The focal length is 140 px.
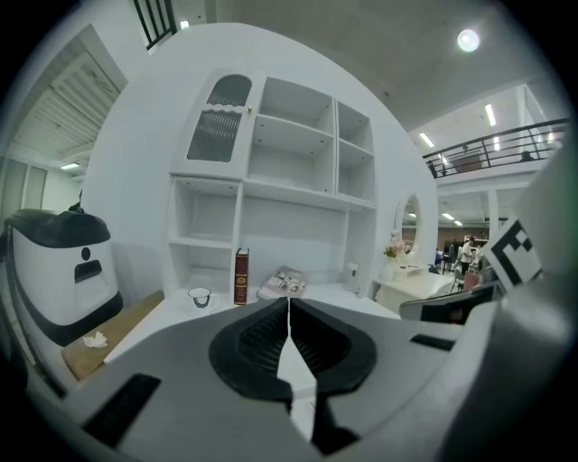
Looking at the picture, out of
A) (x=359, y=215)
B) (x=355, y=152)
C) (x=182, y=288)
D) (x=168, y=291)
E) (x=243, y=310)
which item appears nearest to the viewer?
(x=243, y=310)

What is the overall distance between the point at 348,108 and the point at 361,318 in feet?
3.463

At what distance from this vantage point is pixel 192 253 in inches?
26.26

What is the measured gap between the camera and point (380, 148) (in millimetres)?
1005

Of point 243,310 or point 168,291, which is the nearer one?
point 243,310

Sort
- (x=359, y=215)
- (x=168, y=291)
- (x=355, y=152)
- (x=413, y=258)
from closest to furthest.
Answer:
(x=168, y=291) → (x=355, y=152) → (x=359, y=215) → (x=413, y=258)

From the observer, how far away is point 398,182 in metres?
1.082

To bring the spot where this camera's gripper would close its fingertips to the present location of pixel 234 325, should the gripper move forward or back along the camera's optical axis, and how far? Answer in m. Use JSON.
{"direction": "back", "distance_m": 0.046}

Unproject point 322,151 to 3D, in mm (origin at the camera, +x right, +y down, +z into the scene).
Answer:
(202, -459, 711)

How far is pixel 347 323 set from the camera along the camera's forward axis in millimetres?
65

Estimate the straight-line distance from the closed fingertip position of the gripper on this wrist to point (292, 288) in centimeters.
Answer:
55.4

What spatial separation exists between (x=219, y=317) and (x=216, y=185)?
56.7cm

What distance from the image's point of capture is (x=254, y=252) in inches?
30.18

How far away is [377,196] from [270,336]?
2.772 ft

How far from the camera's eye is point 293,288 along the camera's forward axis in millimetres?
618

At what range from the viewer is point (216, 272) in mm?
697

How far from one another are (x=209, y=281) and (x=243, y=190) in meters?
0.522

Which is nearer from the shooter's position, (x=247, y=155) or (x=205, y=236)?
(x=247, y=155)

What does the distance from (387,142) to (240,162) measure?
4.747ft

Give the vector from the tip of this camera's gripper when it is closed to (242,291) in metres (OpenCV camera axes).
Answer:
(-0.198, 0.201, 0.418)

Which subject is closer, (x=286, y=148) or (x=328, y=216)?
(x=286, y=148)

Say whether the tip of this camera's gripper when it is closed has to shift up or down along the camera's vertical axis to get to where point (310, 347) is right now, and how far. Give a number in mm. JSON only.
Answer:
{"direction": "down", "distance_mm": 29}

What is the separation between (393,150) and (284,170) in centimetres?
120.9

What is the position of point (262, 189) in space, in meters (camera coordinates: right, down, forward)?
(-0.116, -0.184, 0.599)

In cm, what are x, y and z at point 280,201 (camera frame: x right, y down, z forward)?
(-4.4, -17.1, 79.9)

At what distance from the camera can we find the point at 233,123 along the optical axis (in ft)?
1.530

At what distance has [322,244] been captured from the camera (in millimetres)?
877
